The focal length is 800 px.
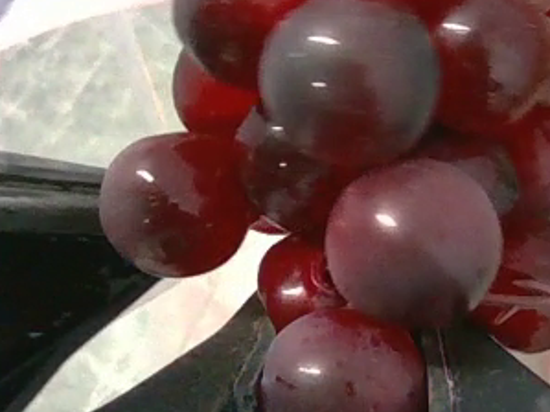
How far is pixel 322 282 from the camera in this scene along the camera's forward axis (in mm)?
109

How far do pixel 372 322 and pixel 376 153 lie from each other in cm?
2.1

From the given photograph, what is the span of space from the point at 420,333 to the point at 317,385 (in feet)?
0.060

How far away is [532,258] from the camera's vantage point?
0.371 feet

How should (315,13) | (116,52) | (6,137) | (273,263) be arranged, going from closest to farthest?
(315,13), (273,263), (116,52), (6,137)

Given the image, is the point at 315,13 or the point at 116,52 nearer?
the point at 315,13

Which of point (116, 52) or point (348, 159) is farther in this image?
point (116, 52)

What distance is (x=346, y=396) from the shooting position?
0.091 meters

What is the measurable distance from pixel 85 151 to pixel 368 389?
47.0 cm

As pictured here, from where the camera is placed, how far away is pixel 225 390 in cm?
9.0

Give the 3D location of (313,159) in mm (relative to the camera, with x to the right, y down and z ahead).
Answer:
(5, -6, 103)

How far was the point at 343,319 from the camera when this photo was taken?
0.319ft

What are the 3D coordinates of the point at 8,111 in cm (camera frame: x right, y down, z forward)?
(-18.2, -6.6, 58.9)

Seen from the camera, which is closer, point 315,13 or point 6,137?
point 315,13

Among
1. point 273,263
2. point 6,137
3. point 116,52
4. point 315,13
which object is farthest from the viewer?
point 6,137

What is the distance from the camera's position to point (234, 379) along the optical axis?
93 mm

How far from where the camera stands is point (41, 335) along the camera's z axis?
13.5cm

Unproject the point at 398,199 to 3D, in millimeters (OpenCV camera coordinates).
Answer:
(15, -1, 92)

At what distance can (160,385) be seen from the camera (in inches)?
3.69

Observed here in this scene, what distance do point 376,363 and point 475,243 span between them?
0.060 ft

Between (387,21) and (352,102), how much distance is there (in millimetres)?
10

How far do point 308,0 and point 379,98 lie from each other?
1.4cm

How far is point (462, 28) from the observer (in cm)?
9.5
